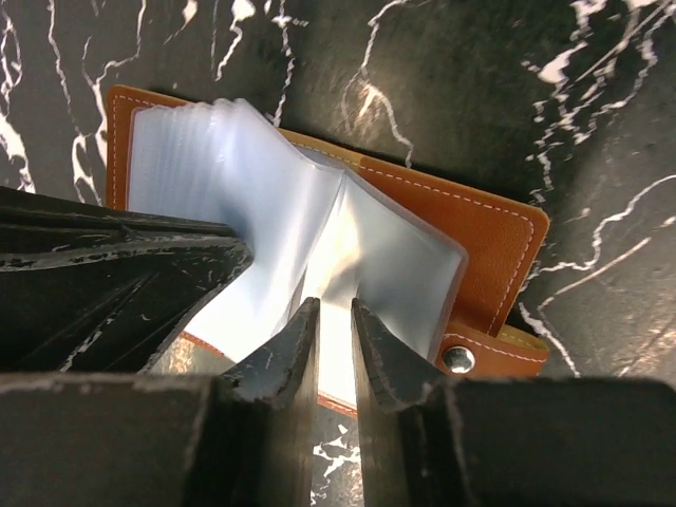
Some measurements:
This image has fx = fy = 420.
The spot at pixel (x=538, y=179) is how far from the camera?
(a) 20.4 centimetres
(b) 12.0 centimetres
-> b
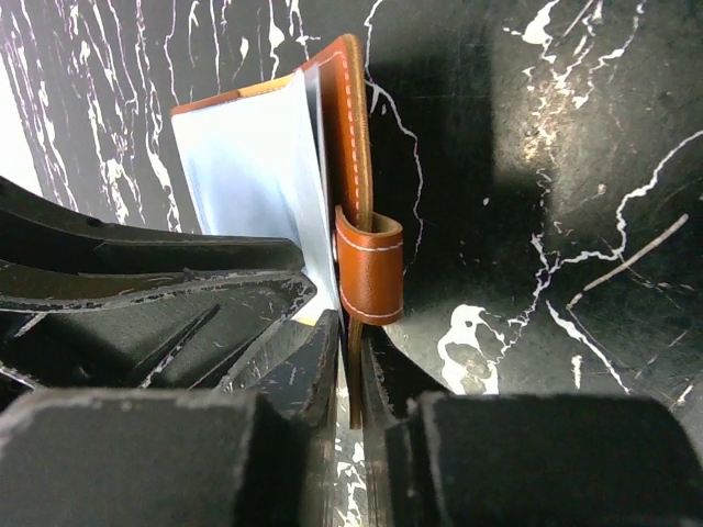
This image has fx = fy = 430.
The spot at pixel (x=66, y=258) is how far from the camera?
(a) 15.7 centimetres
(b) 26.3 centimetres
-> a
